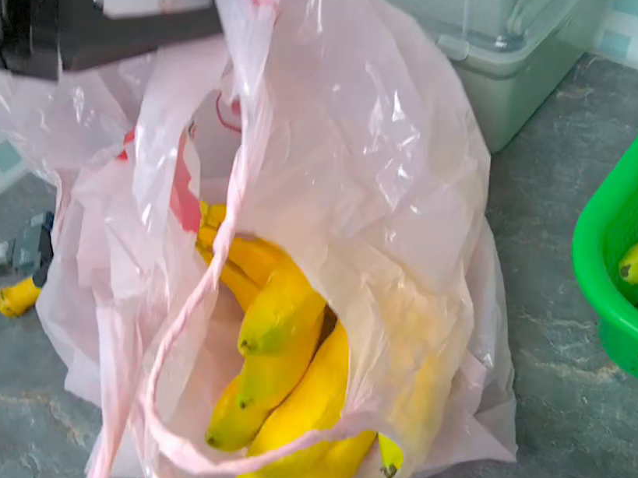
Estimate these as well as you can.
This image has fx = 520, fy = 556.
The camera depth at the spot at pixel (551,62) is 486 millimetres.
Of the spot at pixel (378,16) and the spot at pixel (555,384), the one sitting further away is the spot at pixel (555,384).
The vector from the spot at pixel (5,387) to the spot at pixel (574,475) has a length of 446 millimetres.
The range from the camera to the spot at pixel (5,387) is 442 millimetres.
